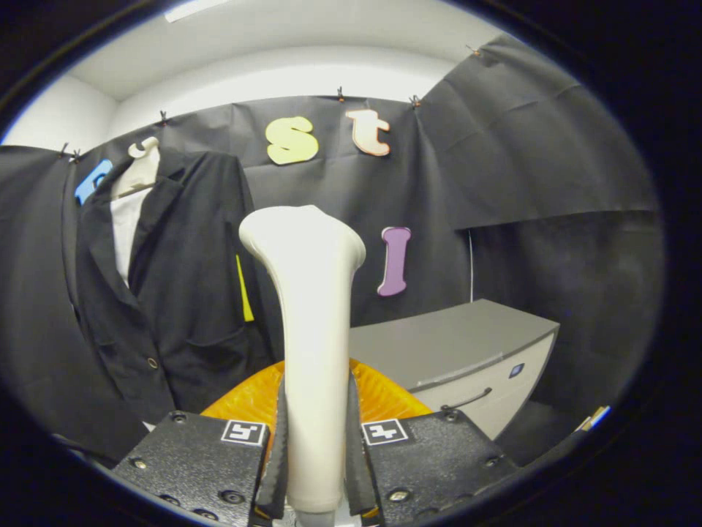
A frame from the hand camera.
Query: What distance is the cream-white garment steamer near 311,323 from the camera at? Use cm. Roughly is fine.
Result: 12 cm
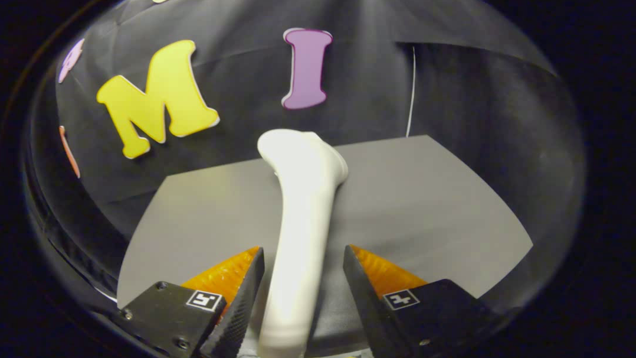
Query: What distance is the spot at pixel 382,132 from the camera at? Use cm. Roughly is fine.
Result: 69 cm
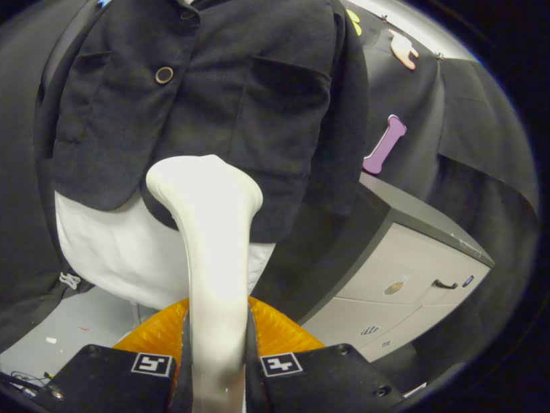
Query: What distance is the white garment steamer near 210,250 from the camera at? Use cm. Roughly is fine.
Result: 12 cm
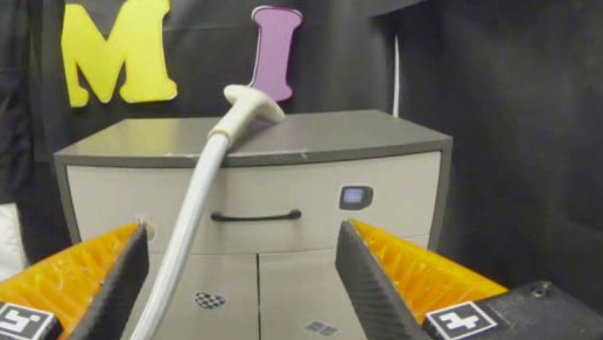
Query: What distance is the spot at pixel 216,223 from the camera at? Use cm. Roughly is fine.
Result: 51 cm
